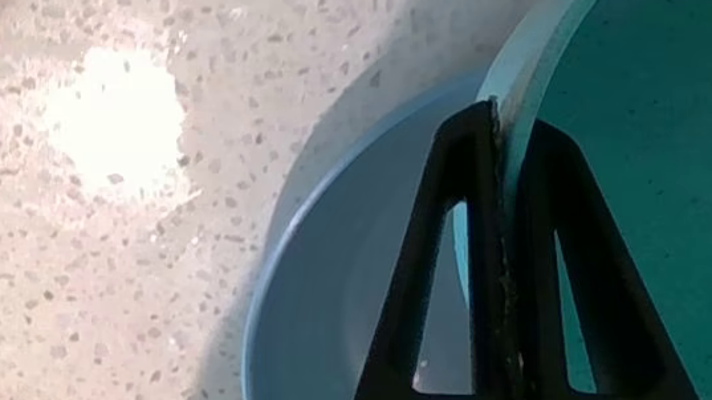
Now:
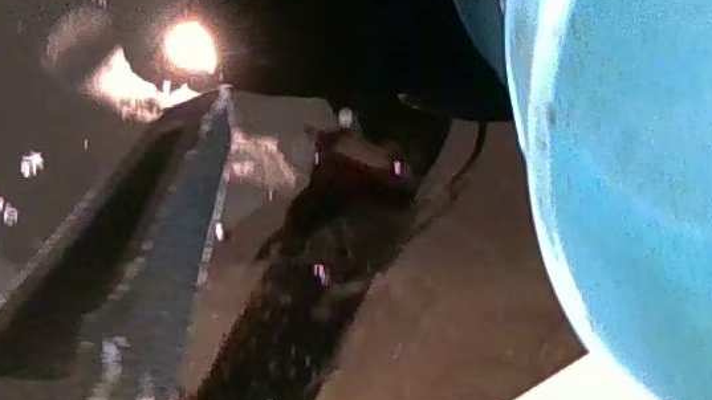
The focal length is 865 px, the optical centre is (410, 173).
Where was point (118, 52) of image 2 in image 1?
out of view
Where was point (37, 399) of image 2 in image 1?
on the gripper
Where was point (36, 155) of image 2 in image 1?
out of view
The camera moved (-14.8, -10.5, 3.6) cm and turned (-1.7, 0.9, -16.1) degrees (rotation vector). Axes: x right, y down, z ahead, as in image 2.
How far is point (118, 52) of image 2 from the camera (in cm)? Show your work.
Match in image 1: out of view, so can't triangulate
Depth by eye ≈ 13.8 cm
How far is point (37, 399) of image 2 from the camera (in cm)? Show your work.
Match in image 1: it moves with the camera, so can't triangulate
Depth by eye ≈ 7.2 cm
